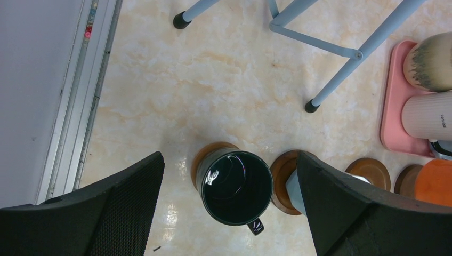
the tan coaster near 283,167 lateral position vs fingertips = Right by 9 centimeters
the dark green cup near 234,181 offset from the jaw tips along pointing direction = 8 centimeters
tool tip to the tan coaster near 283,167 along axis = 11 centimeters
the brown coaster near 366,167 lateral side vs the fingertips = Right
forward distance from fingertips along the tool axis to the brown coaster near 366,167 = 14 centimeters
